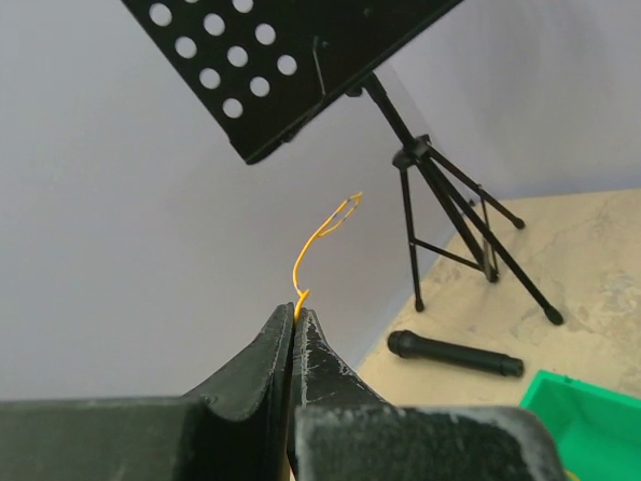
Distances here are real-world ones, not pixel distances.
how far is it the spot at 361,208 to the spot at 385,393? 0.770 meters
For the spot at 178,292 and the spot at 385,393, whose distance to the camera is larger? The spot at 178,292
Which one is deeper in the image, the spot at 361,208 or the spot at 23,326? The spot at 361,208
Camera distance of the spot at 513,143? 0.827 meters
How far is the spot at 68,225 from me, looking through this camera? 0.584 meters
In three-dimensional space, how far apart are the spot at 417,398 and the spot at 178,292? 0.638 meters
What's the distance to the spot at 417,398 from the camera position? 0.073 meters
